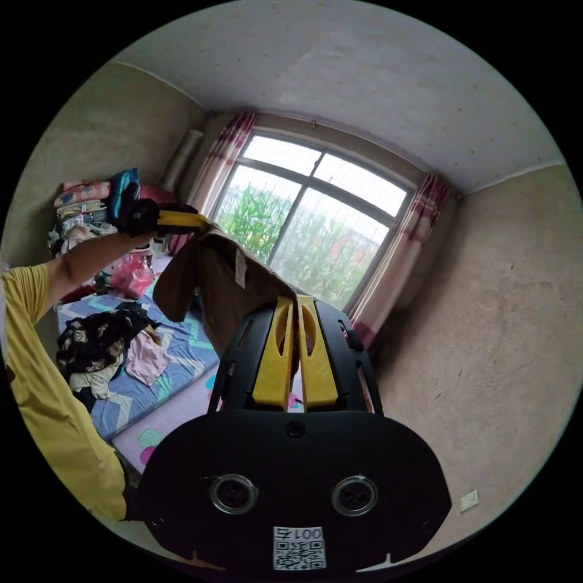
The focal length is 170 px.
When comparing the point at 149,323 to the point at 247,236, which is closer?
the point at 149,323

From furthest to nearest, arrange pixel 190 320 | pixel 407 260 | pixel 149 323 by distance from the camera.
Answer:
pixel 407 260 > pixel 190 320 > pixel 149 323

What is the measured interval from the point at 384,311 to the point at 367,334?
0.41m

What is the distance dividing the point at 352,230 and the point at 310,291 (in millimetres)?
1127

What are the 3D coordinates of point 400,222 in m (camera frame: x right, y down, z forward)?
(1.462, -1.020, 1.927)

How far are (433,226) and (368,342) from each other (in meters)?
1.81

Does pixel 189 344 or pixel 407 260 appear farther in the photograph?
pixel 407 260

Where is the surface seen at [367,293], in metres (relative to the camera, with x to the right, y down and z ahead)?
(1.057, -0.065, 2.310)

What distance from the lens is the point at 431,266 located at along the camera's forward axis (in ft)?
5.81

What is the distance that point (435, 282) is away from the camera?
159.6 centimetres

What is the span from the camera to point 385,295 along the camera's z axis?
2.04m

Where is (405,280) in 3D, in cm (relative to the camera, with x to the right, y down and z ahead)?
(142.3, -21.8, 187.5)

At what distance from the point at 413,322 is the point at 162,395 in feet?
8.13

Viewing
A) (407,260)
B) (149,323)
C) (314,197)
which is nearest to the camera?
(149,323)

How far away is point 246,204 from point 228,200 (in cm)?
41.8

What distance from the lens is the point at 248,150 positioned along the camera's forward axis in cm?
227.0

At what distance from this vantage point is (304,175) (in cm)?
219.9

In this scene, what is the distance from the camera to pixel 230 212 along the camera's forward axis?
2802 mm

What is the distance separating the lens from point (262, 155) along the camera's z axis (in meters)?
2.25

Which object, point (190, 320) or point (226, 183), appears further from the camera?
point (226, 183)

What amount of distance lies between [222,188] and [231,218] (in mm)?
611

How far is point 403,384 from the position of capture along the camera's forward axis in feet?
4.57

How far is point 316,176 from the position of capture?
7.049 ft
